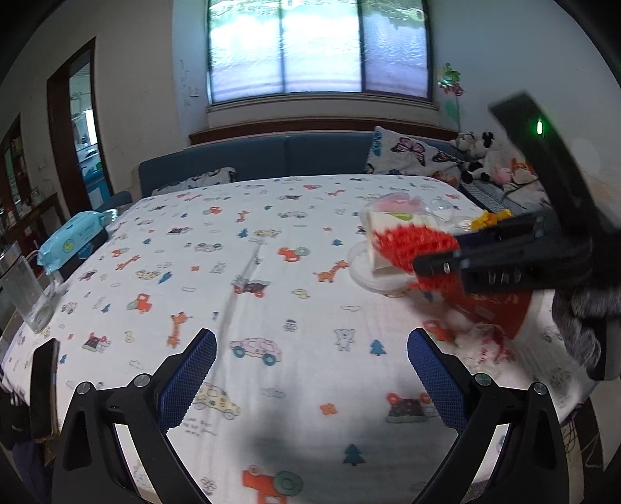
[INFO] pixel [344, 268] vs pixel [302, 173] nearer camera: pixel [344, 268]
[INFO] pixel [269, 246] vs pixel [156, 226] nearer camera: pixel [269, 246]
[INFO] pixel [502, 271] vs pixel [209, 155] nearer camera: pixel [502, 271]
